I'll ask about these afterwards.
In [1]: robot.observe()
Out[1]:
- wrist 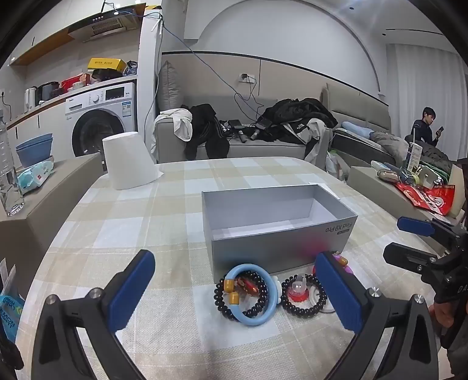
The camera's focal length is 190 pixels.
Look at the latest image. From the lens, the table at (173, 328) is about 12.8 cm away.
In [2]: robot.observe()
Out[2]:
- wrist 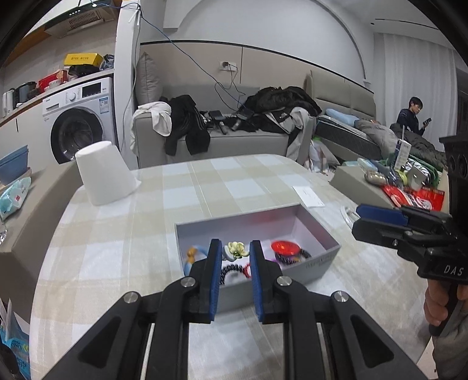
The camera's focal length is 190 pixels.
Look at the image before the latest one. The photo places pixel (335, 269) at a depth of 8.0 cm.
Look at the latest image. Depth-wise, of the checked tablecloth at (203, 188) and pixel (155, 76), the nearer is the checked tablecloth at (203, 188).
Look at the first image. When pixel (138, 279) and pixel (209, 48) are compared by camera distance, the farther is pixel (209, 48).
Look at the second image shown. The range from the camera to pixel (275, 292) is 7.5 cm.
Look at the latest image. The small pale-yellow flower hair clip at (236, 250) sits 12.7 cm from the camera.
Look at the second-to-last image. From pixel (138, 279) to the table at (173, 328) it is 9.2 cm.
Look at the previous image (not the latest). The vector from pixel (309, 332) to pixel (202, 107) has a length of 147.7 cm.
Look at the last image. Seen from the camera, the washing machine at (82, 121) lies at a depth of 89.0 cm.
